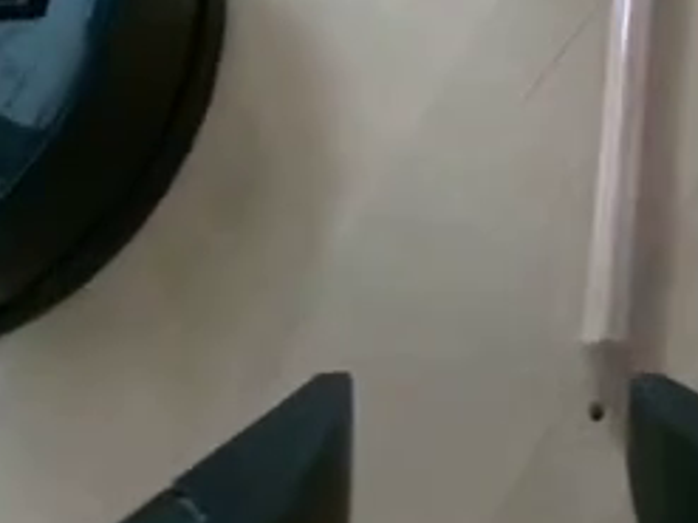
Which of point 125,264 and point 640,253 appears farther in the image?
point 125,264

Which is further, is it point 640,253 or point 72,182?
point 72,182

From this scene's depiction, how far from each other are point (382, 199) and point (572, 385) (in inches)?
1.72

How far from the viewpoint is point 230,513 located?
71 mm

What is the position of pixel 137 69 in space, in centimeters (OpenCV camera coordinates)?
(-3.5, -3.2, 15.6)

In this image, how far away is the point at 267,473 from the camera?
79 mm

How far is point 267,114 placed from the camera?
164 millimetres

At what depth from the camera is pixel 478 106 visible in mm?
151

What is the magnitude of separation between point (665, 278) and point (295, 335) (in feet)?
0.19

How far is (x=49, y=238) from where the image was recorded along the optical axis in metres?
0.16

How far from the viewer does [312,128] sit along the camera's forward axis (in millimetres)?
160

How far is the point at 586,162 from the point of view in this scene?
0.466 ft

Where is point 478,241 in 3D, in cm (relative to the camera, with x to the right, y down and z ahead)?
(2.1, -0.3, 14.3)

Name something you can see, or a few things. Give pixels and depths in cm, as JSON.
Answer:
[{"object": "wooden pencil", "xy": [625, 57], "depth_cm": 14.5}]

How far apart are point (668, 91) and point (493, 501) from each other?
0.07 m

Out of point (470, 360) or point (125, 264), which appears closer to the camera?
point (470, 360)

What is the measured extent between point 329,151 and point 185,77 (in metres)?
0.03

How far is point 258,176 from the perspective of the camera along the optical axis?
16.1 cm
